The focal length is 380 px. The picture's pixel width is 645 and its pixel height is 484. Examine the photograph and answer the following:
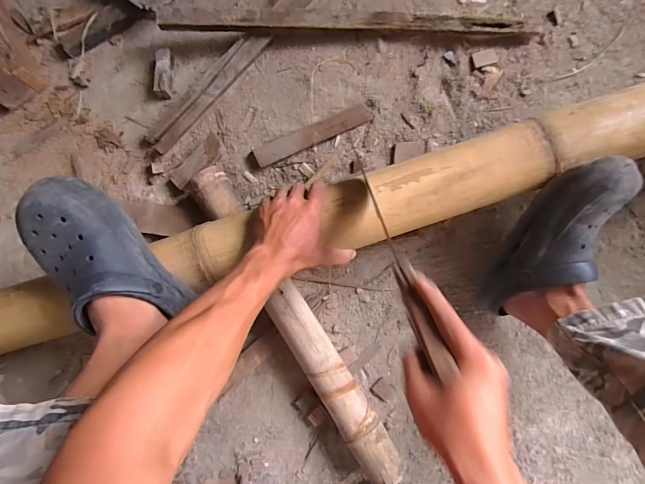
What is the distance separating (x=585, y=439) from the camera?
598mm

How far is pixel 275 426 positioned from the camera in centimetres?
63.4

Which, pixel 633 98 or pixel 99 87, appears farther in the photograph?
pixel 99 87

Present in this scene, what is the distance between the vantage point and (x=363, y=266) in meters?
0.650

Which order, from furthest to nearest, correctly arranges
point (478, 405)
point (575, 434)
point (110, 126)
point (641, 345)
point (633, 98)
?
point (110, 126), point (575, 434), point (633, 98), point (641, 345), point (478, 405)

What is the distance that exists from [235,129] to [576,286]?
569 millimetres

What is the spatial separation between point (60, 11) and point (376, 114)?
62.1cm

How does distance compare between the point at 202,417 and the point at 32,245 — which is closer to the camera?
the point at 202,417

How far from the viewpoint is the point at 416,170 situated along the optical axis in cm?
49.8

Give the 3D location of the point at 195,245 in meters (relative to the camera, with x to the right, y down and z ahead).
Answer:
(-0.170, 0.005, 0.506)

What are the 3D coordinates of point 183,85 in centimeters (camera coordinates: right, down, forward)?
(-24.8, -28.0, 67.4)

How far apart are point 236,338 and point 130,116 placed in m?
0.531

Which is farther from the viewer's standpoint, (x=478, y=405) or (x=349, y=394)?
(x=349, y=394)

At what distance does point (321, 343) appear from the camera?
58.4 cm

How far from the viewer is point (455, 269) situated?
641 mm

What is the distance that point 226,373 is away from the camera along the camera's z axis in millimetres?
317

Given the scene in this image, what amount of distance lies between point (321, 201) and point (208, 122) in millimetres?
306

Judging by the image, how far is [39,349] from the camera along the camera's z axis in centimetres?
63.8

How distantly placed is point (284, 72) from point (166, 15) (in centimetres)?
20.7

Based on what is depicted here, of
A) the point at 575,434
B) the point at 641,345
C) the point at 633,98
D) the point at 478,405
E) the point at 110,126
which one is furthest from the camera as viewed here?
the point at 110,126

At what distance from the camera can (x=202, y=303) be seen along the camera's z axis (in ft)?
1.111

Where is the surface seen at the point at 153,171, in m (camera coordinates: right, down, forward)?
(-0.291, -0.121, 0.649)

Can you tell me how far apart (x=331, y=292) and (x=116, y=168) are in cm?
43.6
